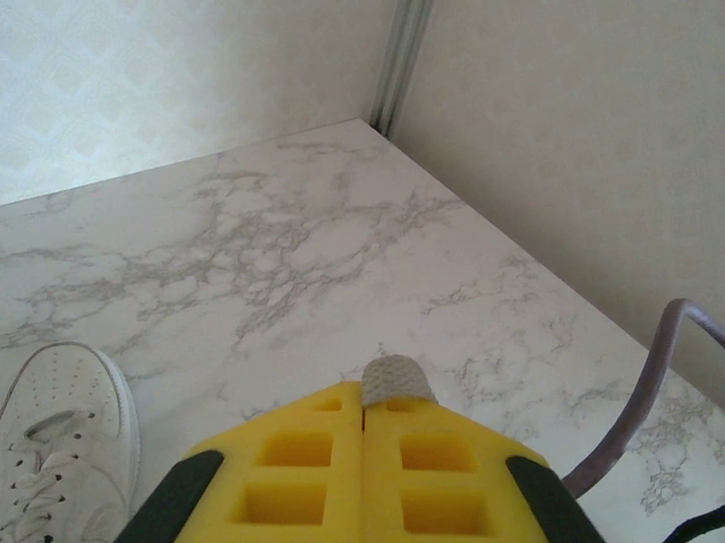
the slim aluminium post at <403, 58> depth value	66.6 cm
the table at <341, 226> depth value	54.1 cm
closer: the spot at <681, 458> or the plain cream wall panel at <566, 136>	the spot at <681, 458>
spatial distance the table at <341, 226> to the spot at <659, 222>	37.1 cm
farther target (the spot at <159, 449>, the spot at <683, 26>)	the spot at <683, 26>
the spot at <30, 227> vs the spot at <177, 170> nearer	the spot at <30, 227>
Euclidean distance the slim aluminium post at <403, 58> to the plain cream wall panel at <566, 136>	27.1 cm
